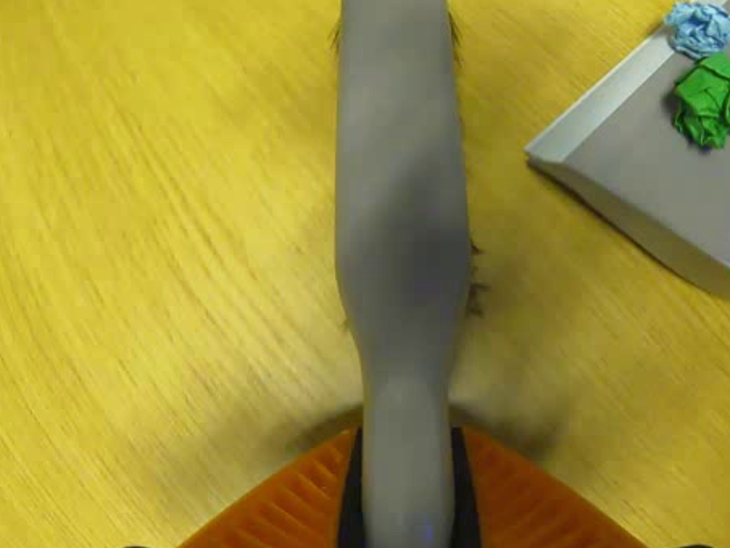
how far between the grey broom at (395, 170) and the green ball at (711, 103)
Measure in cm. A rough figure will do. Estimated: 13 cm.
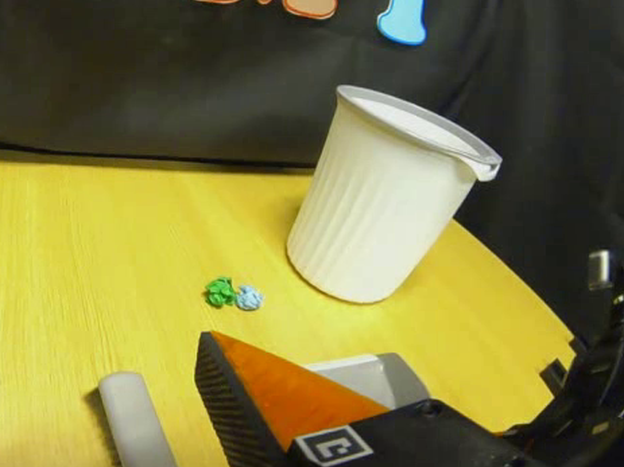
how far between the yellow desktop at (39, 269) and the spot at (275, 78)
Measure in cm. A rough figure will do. Estimated: 47 cm.
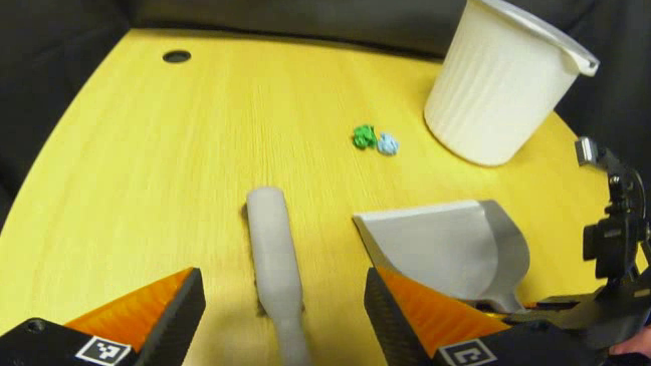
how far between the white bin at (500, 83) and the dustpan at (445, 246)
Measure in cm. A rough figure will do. Estimated: 24 cm.
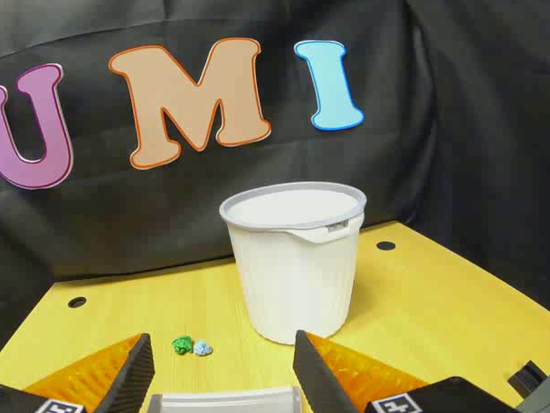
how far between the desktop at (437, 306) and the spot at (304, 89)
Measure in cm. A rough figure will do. Estimated: 63 cm.
